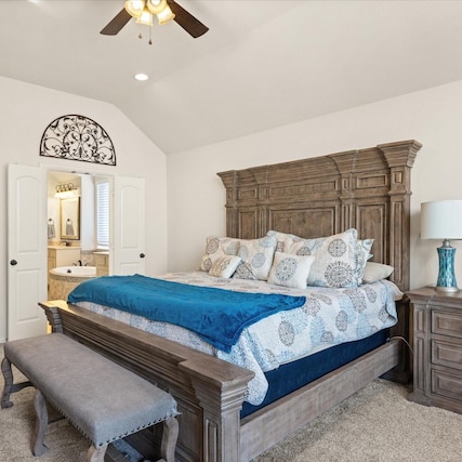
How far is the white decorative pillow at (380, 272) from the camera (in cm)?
305.5
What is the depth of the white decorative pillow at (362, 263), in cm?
294.9
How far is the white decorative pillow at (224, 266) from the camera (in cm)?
357.7
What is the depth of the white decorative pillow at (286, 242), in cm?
354.3
